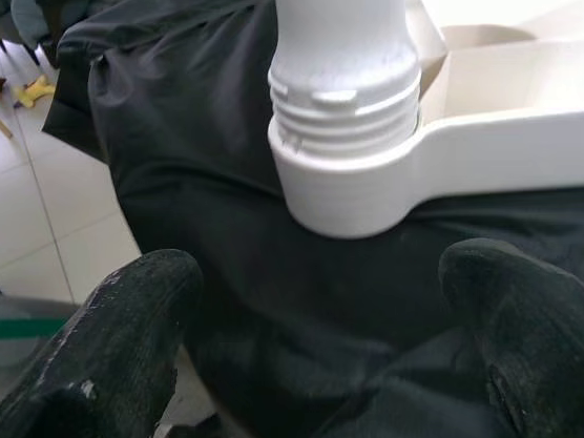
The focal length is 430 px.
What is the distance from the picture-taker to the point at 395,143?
0.565ft

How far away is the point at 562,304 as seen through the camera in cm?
6.7

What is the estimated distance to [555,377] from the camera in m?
0.064

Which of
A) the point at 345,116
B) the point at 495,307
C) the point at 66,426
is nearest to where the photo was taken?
the point at 66,426

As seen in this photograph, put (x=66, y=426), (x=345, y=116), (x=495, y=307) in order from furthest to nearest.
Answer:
(x=345, y=116)
(x=495, y=307)
(x=66, y=426)

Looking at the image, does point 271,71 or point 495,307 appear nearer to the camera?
point 495,307

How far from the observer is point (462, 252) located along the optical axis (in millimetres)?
95

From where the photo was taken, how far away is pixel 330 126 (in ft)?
0.536

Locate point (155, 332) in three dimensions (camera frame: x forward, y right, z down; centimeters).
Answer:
(7.4, -2.4, 2.0)

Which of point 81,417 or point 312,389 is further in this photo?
point 312,389

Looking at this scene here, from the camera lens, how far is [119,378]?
0.209 feet

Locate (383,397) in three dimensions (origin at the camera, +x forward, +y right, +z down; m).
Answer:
(0.154, 0.033, 0.065)

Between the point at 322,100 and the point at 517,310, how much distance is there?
4.15 inches

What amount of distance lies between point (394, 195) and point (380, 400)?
84 millimetres

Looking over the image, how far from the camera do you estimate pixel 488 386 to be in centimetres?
8.7

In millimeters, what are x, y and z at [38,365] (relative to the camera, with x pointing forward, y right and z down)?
(61, -37, 21)

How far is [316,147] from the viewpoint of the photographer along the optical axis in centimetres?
17.1

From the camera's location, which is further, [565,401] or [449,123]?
[449,123]

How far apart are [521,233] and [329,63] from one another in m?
0.113

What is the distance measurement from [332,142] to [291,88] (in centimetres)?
2.6

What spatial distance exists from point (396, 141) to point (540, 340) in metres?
0.115

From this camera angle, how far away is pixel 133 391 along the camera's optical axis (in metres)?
0.067
